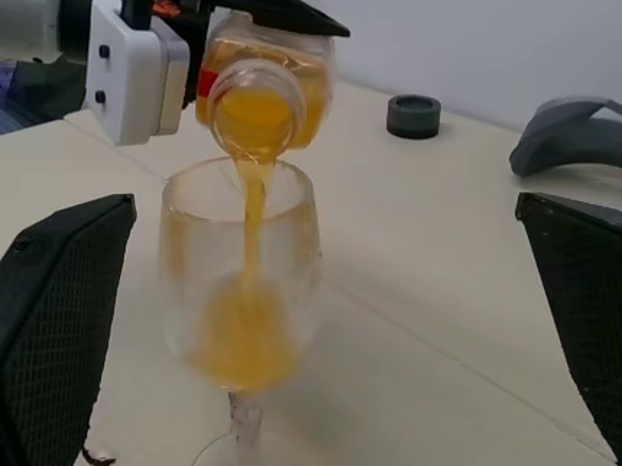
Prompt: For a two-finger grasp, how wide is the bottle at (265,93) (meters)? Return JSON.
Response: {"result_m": 0.06}

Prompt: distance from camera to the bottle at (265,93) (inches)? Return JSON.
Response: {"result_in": 9}

